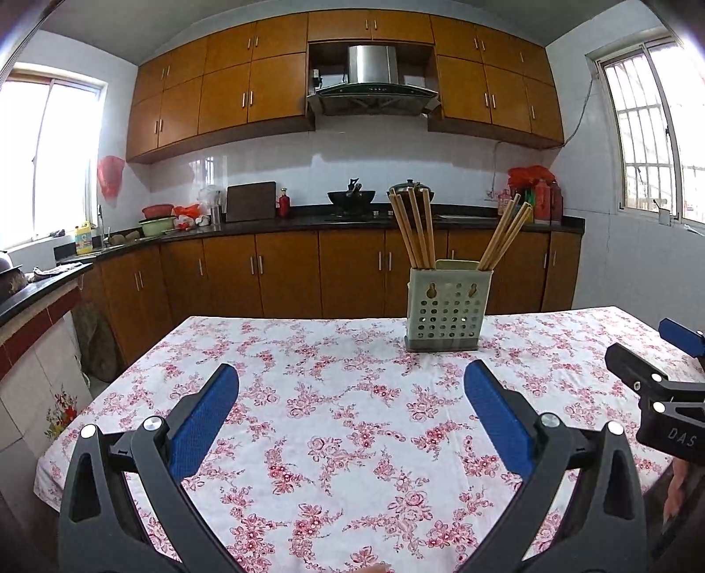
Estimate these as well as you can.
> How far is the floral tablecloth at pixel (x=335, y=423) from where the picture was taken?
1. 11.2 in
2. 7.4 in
1
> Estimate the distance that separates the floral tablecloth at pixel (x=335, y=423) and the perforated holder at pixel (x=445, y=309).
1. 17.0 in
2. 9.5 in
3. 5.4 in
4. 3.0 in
2
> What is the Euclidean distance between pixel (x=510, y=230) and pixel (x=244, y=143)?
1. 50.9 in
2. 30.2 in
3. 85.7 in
3
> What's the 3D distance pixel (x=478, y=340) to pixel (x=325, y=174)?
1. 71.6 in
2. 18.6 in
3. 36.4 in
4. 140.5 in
1
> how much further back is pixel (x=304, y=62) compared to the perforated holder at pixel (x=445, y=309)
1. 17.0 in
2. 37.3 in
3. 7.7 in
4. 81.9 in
2
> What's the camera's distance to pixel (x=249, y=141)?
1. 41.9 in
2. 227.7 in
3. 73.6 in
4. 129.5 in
3
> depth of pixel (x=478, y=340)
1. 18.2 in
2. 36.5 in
1
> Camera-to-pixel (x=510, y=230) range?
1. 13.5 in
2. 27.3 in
1
